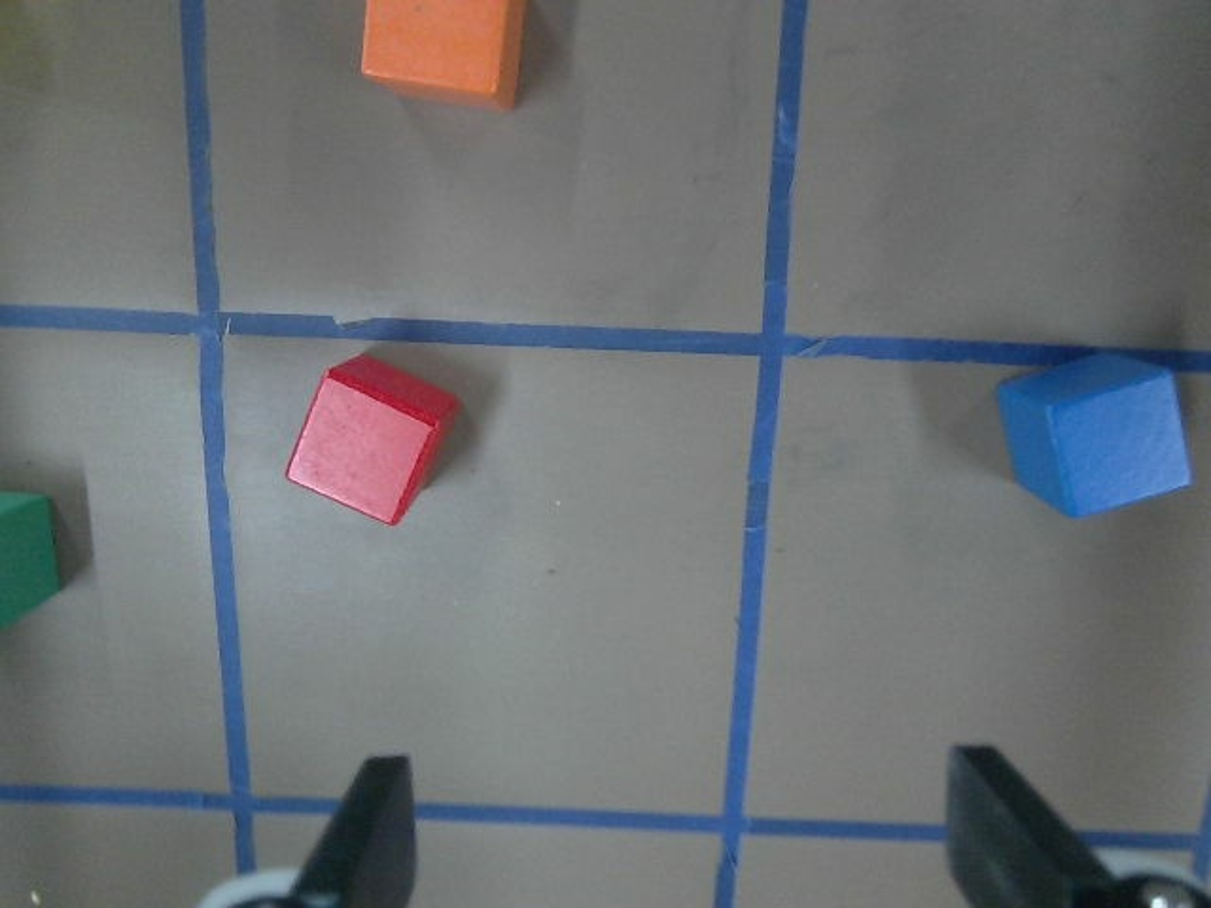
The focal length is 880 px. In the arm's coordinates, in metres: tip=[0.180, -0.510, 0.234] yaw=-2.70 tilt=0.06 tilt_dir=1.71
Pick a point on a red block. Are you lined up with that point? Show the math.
Red block: pixel (375, 426)
Going straight down, the gripper lands at: (646, 490)
Error right in the image ~ -0.107 m
Error up in the image ~ 0.038 m
Image right, in the arm's axes = (cos(yaw), sin(yaw)) = (cos(-2.70), sin(-2.70)) = (-0.904, -0.427)
Image up, in the arm's axes = (-sin(yaw), cos(yaw)) = (0.427, -0.904)
Move = error right * image right + error up * image up = -0.107 * (-0.904, -0.427) + 0.038 * (0.427, -0.904) = (0.113, 0.011) m
Target = tip + move = (0.180, -0.510) + (0.113, 0.011) = (0.293, -0.499) m
Length of the move = sqrt(0.113**2 + 0.011**2) = 0.114 m
Lined up (within 0.02 m)? 0.114 >= 0.02, so no
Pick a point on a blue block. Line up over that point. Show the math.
Blue block: pixel (1094, 436)
Going straight down, the gripper lands at: (646, 490)
Error right in the image ~ 0.172 m
Error up in the image ~ 0.030 m
Image right, in the arm's axes = (cos(yaw), sin(yaw)) = (cos(-2.70), sin(-2.70)) = (-0.904, -0.427)
Image up, in the arm's axes = (-sin(yaw), cos(yaw)) = (0.427, -0.904)
Move = error right * image right + error up * image up = 0.172 * (-0.904, -0.427) + 0.030 * (0.427, -0.904) = (-0.143, -0.101) m
Target = tip + move = (0.180, -0.510) + (-0.143, -0.101) = (0.037, -0.611) m
Length of the move = sqrt((-0.143)**2 + (-0.101)**2) = 0.175 m
Lined up already (within 0.02 m)? 0.175 >= 0.02, so no
